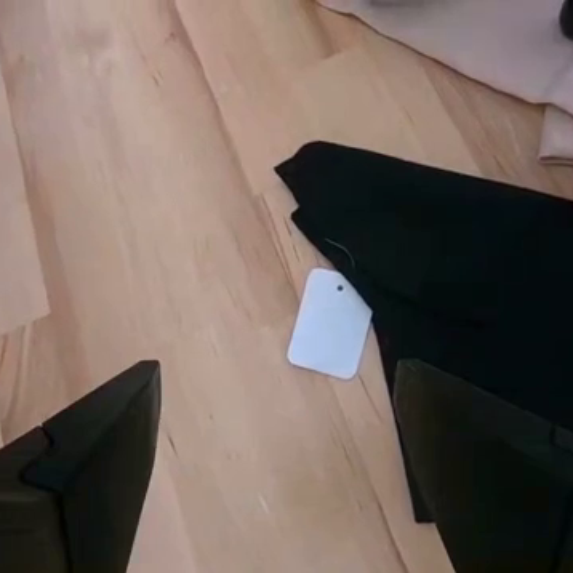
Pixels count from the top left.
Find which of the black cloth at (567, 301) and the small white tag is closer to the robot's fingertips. The small white tag
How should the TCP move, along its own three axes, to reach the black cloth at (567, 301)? Right by 5.4 inches, then down by 1.1 inches, then forward by 4.7 inches
